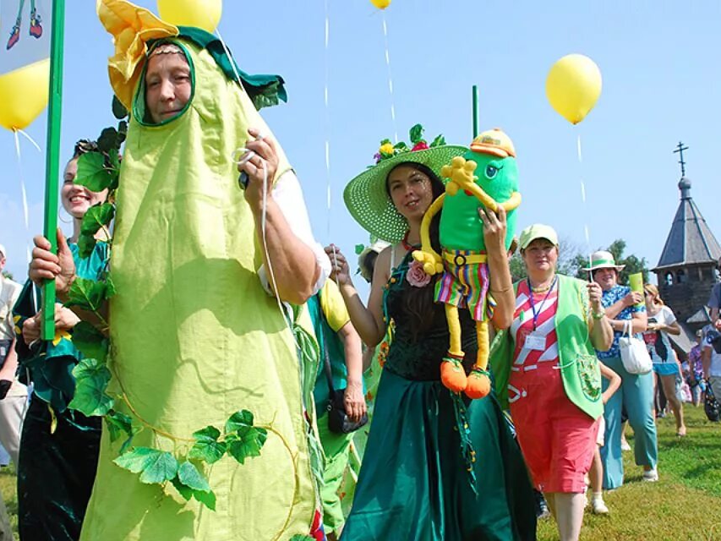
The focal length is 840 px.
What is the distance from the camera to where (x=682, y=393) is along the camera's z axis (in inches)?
791

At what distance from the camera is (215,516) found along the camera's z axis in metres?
2.17

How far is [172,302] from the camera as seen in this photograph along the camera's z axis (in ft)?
7.50

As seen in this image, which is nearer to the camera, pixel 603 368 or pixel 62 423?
pixel 62 423

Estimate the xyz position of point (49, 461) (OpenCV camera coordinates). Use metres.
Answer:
(-1.19, 0.73, 3.21)

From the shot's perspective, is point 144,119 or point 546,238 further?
point 546,238

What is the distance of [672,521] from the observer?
5638mm

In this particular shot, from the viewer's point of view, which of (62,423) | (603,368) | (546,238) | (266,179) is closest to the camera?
(266,179)

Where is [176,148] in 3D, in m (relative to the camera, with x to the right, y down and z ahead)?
(-0.53, -0.35, 2.44)

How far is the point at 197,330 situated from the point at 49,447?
1340mm

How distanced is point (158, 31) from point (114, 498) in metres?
1.35

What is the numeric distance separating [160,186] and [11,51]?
0.86 meters

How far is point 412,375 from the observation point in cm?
370

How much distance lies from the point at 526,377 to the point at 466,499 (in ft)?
4.88

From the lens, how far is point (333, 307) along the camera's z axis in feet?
15.7

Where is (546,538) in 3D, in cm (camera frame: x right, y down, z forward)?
(118, 170, 539)

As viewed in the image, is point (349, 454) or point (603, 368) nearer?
point (349, 454)

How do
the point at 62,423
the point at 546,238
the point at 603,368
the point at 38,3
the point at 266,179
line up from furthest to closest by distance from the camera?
the point at 603,368 → the point at 546,238 → the point at 62,423 → the point at 38,3 → the point at 266,179

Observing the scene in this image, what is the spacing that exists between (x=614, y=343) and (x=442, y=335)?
4.32 metres

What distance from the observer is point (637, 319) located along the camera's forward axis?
7.16 m

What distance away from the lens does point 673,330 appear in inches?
380

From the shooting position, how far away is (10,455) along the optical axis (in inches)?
235

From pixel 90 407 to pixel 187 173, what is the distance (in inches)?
27.4
